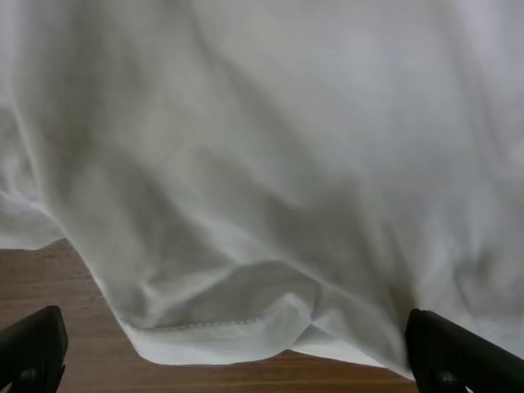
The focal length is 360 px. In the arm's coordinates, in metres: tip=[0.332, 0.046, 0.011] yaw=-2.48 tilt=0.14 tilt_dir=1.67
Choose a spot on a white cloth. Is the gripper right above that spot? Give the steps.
White cloth: pixel (304, 164)
Going straight down, the gripper lands at: (248, 269)
Error right in the picture ≈ 0.015 m
Error up in the picture ≈ 0.033 m
Picture right, in the arm's axes = (cos(yaw), sin(yaw)) = (cos(-2.48), sin(-2.48)) = (-0.789, -0.614)
Picture up, in the arm's axes = (-sin(yaw), cos(yaw)) = (0.614, -0.789)
Move = error right × picture right + error up × picture up = 0.015 × (-0.789, -0.614) + 0.033 × (0.614, -0.789) = (0.008, -0.035) m
Target = tip + move = (0.332, 0.046) + (0.008, -0.035) = (0.340, 0.011) m
Length of the move = √(0.008² + (-0.035)²) = 0.036 m
Lined up (within 0.02 m)? 0.036 ≥ 0.02, so no
